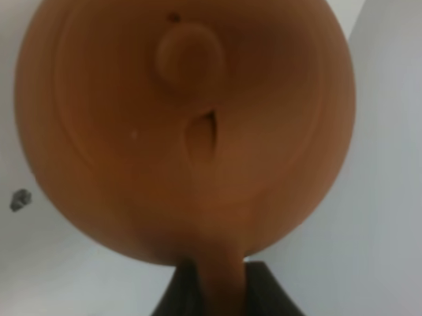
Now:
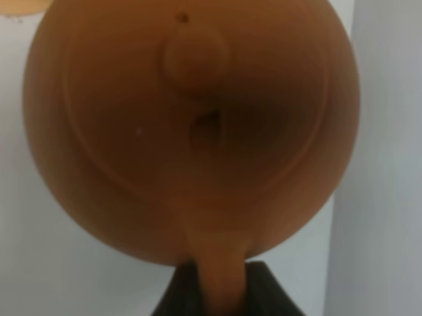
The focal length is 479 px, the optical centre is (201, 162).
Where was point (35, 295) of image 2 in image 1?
[59, 215]
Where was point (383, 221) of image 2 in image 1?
[294, 240]
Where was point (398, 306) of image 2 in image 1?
hidden
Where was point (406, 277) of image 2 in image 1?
[297, 290]
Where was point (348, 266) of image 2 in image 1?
hidden
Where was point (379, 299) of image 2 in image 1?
hidden
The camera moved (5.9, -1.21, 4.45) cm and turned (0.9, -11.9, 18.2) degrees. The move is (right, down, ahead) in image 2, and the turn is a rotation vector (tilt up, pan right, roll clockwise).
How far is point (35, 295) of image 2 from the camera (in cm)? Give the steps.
In image 1: (59, 215)
Lens distortion: small
Corrected for the turn = (59, 215) rotated by (-0.9, 11.9, -18.2) degrees = (184, 246)
Parallax in x = 184 - 35 = 149 px
Pixels from centre = 184 - 201 = -17 px
Depth = (focal length · move right - pixels from centre · move ahead) / parallax = (479 · 5.9 - (-17) · 4.45) / 149 = (2826.1 - (-75.65)) / 149 = 2901.75 / 149 = 19.5 cm
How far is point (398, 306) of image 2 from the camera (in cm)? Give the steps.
In image 1: hidden, so can't triangulate
Depth ≈ 41.9 cm
